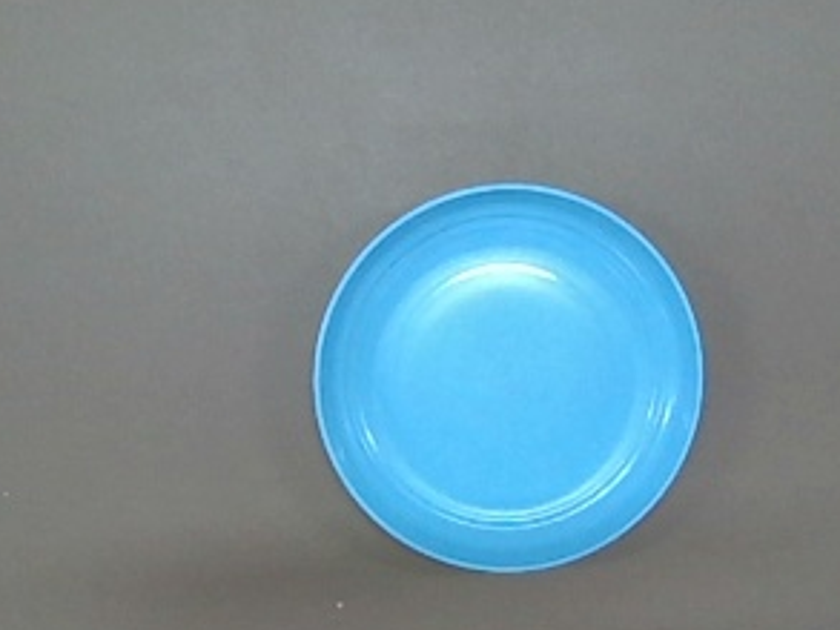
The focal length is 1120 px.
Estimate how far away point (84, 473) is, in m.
0.593
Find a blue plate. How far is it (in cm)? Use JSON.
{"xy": [506, 385], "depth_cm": 57.9}
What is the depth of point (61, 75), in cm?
56.0
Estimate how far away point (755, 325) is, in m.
0.583
